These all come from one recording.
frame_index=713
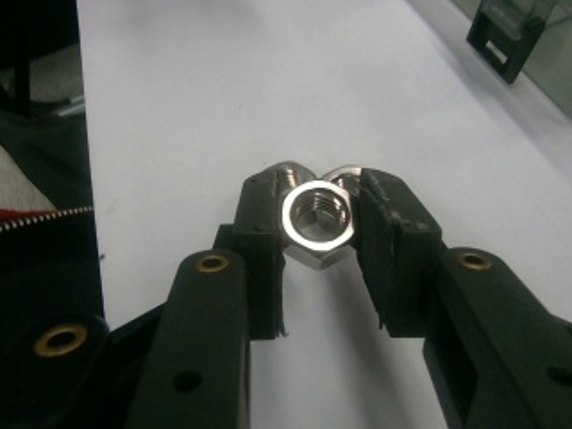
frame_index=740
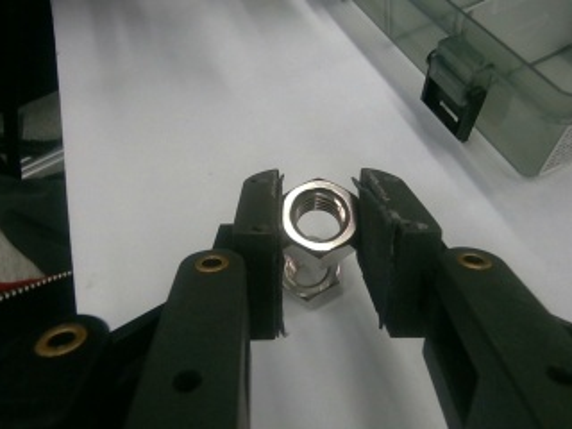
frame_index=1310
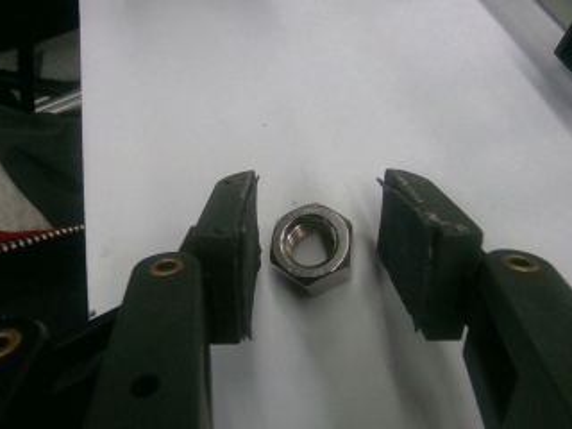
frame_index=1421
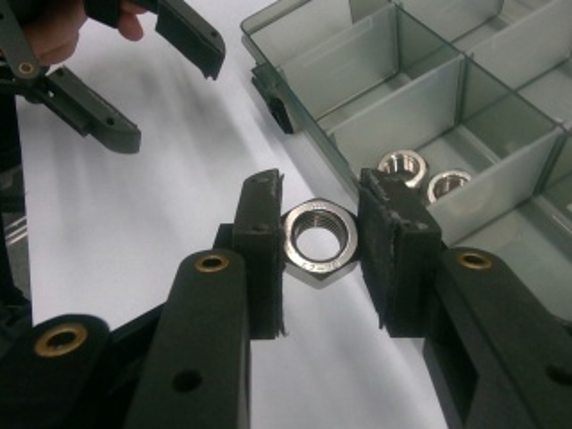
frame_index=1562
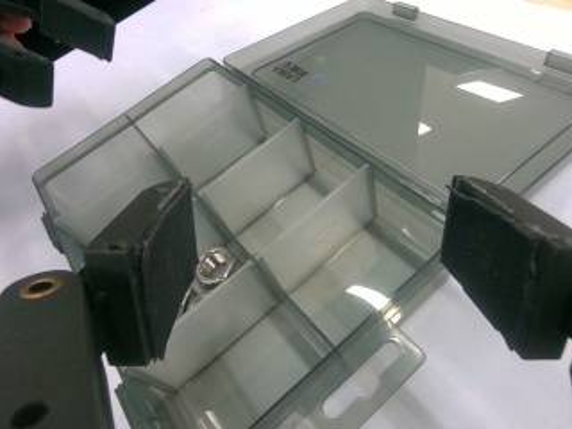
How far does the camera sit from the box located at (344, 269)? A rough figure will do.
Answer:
Around 19 cm.
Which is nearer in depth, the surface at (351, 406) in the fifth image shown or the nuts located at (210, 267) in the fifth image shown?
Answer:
The surface at (351, 406) in the fifth image shown is closer to the camera.
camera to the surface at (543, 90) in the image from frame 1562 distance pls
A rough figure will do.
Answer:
Looks like 22 cm.
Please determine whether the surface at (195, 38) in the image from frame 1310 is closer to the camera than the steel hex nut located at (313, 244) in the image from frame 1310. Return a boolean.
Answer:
false
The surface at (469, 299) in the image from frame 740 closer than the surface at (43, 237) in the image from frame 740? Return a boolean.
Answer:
true
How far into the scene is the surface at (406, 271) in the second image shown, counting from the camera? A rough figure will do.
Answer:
Close to 8 cm.
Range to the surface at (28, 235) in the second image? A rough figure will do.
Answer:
22 cm from the camera.
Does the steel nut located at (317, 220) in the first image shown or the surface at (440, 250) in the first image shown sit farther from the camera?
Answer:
I'd go with the steel nut located at (317, 220) in the first image shown.
